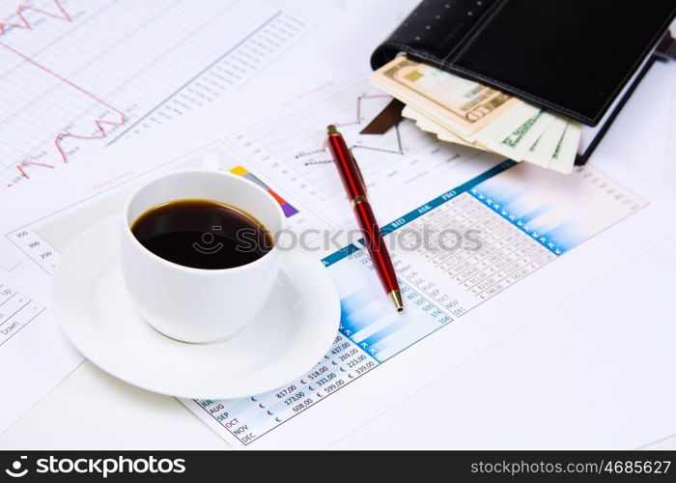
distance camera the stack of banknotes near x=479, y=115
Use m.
0.732 meters
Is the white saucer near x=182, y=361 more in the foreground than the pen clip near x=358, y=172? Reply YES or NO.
YES
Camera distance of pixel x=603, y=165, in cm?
75.9 centimeters
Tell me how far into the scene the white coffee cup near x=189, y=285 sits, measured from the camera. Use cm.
54.6 centimeters
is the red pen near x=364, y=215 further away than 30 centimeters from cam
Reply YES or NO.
YES
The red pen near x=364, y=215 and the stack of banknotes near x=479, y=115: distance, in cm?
11.5 centimeters
